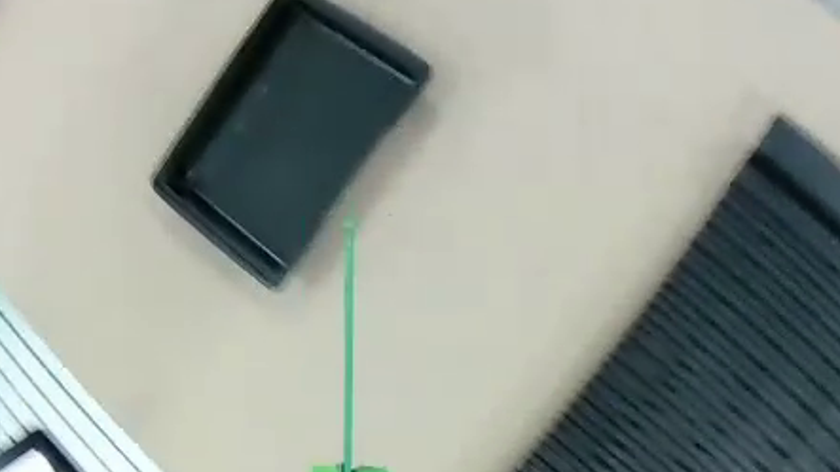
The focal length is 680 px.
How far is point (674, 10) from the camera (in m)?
0.39
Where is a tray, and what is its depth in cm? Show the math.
Pixel: (317, 84)
Edge pixels: (211, 239), (361, 23)
Size in the image = √((361 − 211)² + (239 − 23)²) = 263 px
Real size ≈ 19.0 cm
Depth = focal length × real size ÷ size in the image = 680 × 19.0 ÷ 263 = 49.1 cm
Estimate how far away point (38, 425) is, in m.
0.78
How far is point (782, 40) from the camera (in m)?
0.36
